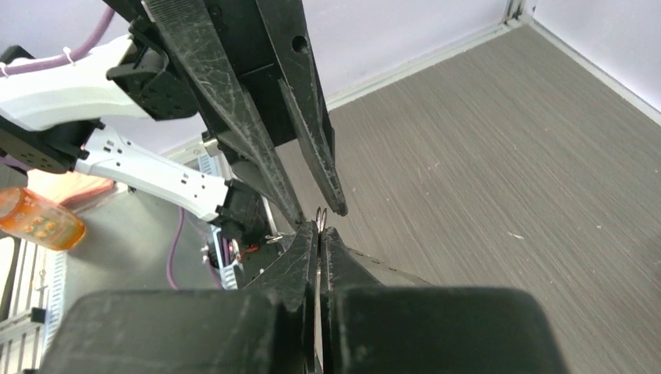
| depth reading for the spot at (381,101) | 76.2 cm |
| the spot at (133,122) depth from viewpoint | 74.2 cm |
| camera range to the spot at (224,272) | 62.8 cm |
